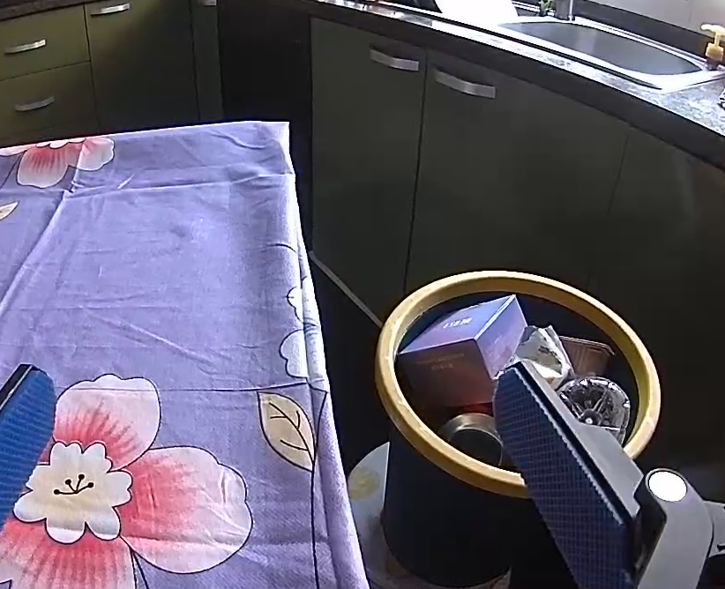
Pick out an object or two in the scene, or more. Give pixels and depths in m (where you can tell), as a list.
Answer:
- yellow-rimmed bin [516,472]
- dark box [459,357]: 0.398 m

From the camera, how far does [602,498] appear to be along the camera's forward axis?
0.076 meters

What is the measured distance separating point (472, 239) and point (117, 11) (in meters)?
1.505

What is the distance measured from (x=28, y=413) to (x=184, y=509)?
0.572 feet

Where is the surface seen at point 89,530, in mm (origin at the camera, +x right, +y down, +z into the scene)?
(-127, 121, 225)

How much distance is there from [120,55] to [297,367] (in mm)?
1816

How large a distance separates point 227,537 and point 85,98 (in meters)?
1.902

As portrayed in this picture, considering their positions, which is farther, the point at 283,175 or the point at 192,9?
the point at 192,9

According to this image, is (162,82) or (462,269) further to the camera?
(162,82)

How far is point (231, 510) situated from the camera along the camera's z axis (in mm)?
247

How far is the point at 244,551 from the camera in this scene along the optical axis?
231mm

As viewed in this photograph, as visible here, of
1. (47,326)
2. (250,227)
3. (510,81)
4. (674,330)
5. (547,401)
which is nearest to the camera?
(547,401)

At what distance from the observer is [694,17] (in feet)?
2.937

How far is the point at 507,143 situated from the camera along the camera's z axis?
0.797 metres

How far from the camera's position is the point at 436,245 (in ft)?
3.409

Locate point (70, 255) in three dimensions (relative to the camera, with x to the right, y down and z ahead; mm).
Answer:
(-238, -28, 400)

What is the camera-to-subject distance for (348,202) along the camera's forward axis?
126.8 cm

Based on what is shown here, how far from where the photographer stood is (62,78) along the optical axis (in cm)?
159.3
